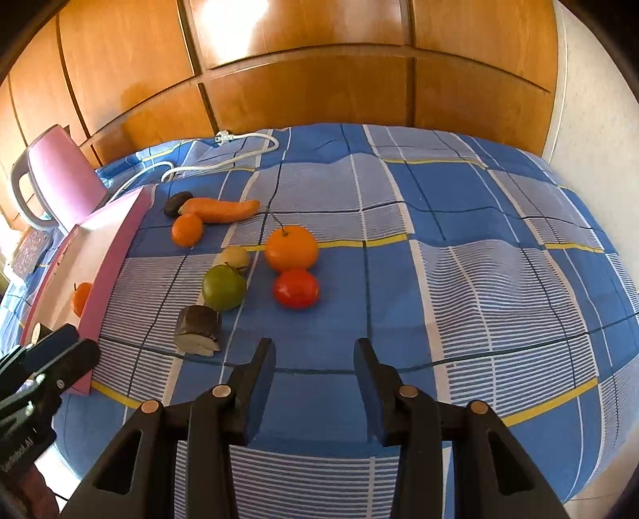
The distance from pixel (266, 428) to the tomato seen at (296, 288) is 9.0 cm.
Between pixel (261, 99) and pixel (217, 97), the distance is 9.1 cm.
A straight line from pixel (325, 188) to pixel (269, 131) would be 22.9 cm long.
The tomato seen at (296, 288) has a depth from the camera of 15.9 cm.
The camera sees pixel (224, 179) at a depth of 30.2 cm.
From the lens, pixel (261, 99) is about 36.4 cm away.
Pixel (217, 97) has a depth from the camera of 35.6 cm.
